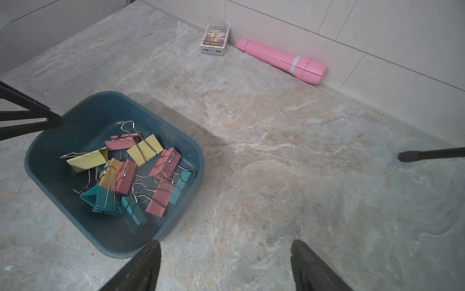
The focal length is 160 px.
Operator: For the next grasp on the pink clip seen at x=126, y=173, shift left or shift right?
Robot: left
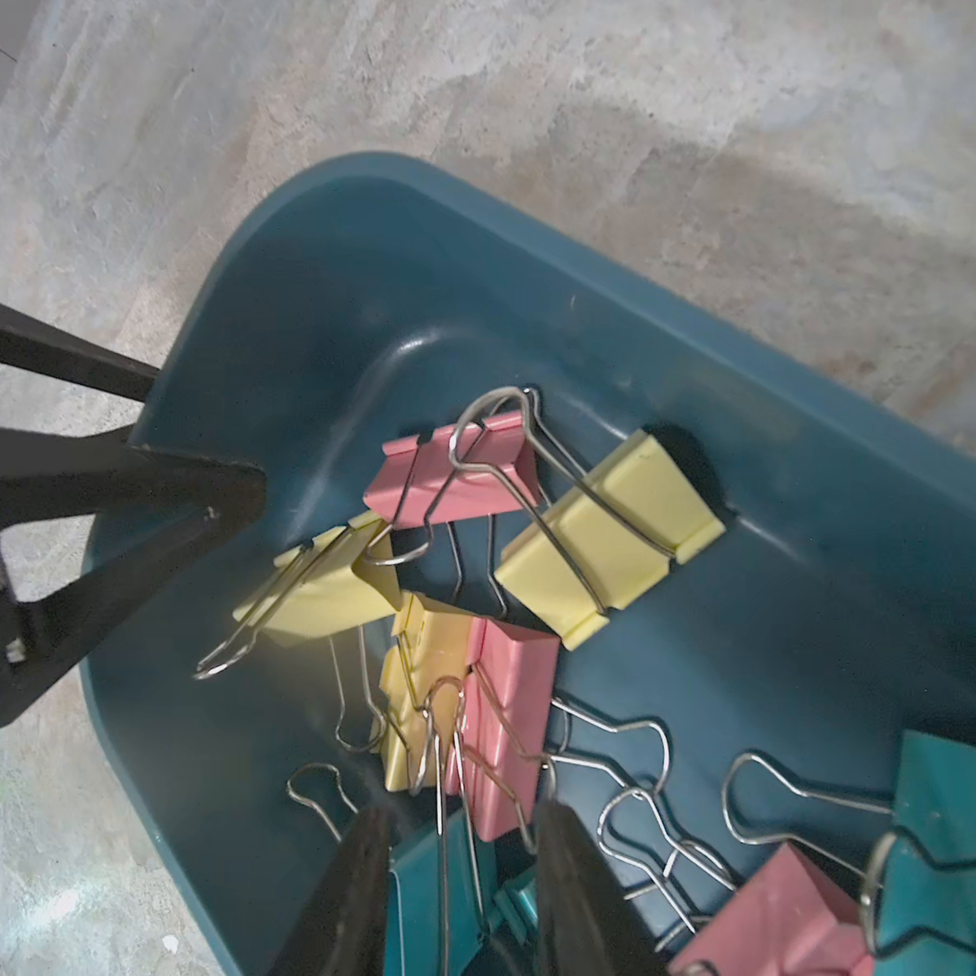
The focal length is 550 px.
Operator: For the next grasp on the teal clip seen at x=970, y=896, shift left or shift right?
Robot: right
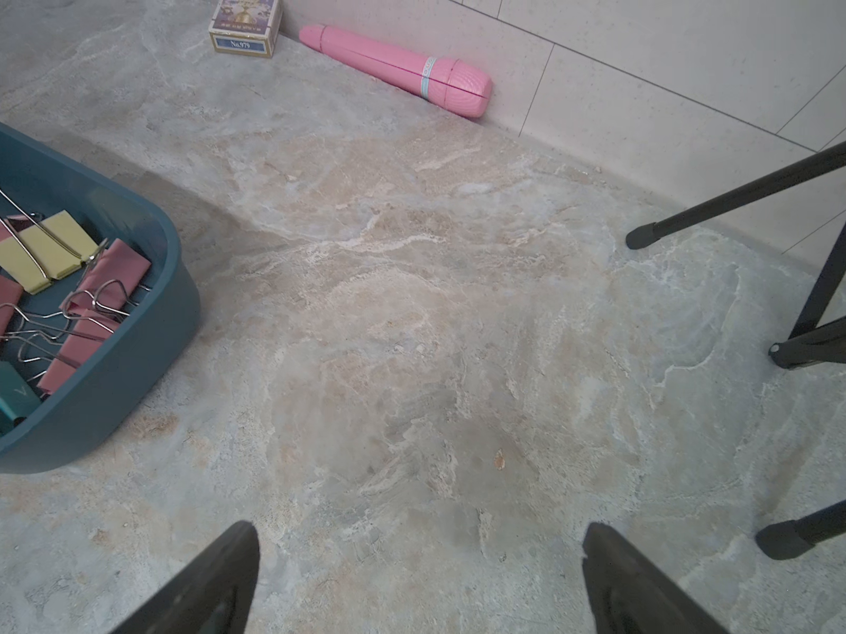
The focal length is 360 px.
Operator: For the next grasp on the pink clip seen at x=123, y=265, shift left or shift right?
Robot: left
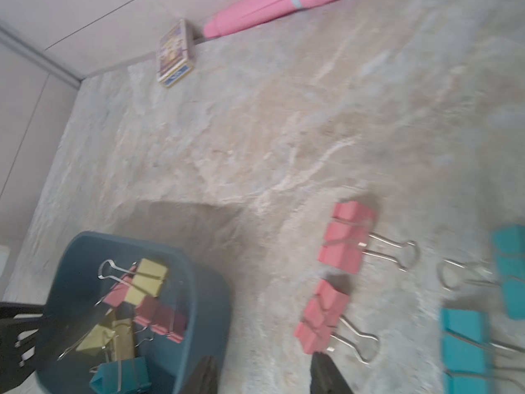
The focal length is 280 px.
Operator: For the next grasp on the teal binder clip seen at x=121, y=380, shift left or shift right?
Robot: left
